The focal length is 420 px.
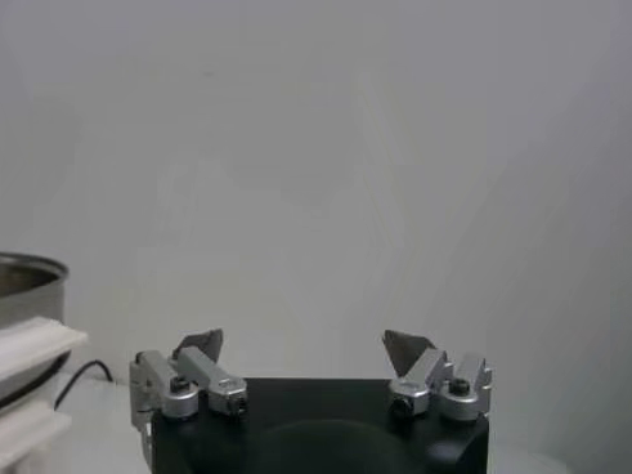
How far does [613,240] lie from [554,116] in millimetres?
158

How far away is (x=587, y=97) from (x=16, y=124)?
0.79m

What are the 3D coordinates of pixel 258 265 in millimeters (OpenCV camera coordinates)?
(-82, 40, 583)

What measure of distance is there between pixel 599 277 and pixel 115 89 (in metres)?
0.69

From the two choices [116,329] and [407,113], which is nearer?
[407,113]

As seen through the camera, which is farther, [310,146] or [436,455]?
[310,146]

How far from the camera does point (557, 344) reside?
0.53m

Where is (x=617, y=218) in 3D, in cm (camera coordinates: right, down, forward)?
(34.4, -2.1, 50.6)

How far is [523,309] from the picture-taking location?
20.93 inches

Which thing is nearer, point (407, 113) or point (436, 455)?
point (436, 455)

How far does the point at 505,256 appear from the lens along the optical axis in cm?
53.0

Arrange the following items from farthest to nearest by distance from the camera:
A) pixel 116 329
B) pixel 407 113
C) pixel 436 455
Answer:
pixel 116 329 → pixel 407 113 → pixel 436 455

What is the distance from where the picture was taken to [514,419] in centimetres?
54.4

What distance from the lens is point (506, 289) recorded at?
20.99 inches

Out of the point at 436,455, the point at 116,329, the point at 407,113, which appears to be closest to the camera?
the point at 436,455

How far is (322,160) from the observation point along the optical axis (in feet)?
1.83

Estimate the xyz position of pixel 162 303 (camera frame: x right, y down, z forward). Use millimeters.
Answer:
(-228, 98, 610)

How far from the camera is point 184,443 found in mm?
128

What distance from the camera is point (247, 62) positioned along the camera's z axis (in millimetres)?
566

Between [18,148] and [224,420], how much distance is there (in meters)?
0.69

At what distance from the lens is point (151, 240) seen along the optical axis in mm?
606

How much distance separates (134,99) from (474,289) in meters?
0.54

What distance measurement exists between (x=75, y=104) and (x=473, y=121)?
0.56 metres
